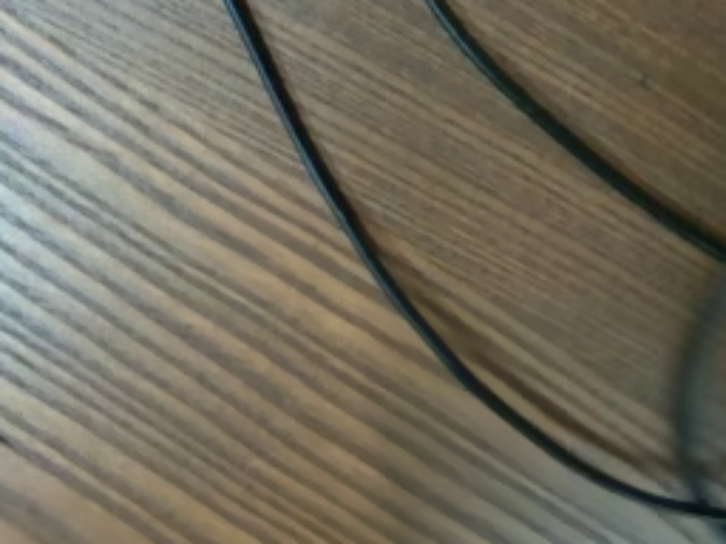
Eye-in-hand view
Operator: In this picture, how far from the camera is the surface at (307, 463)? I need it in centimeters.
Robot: 23.5 cm
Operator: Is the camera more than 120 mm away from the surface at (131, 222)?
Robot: yes
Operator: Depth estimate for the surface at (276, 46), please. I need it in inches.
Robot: 7.8 in
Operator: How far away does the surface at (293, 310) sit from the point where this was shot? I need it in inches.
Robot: 8.7 in
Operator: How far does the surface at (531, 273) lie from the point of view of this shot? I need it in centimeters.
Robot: 21.2 cm
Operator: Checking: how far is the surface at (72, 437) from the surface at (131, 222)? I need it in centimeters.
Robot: 6.3 cm
